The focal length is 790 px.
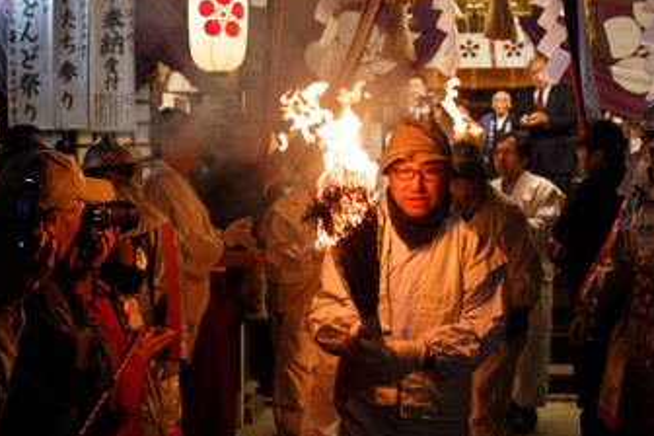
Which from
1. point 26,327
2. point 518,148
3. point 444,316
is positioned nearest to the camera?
point 26,327

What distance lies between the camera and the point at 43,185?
2.85 m

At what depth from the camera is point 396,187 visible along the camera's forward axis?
157 inches

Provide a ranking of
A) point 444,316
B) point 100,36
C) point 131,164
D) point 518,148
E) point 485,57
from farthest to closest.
1. point 485,57
2. point 100,36
3. point 518,148
4. point 131,164
5. point 444,316

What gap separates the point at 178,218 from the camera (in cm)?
572

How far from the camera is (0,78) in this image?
11241 millimetres

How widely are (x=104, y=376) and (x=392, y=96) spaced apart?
1023 centimetres

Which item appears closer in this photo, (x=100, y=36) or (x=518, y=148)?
(x=518, y=148)

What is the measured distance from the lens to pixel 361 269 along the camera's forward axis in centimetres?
356

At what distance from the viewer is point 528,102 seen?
1404 centimetres

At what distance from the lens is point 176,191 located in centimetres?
579

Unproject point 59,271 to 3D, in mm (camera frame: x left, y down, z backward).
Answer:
(1028, 209, -3112)

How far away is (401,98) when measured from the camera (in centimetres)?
1263

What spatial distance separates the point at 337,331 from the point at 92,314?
110 cm

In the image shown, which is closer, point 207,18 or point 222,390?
point 222,390

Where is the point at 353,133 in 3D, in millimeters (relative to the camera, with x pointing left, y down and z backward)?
(-186, -581, -5435)

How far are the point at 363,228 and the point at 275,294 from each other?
3.03 meters

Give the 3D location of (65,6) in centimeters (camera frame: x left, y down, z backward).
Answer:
(337, -272, -1053)

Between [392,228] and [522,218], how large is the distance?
85.7 inches

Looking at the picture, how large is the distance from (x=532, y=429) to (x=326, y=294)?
4.28 metres

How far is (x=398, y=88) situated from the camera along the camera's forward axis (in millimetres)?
12607

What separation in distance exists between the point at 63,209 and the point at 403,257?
171cm

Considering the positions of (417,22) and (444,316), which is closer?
(444,316)
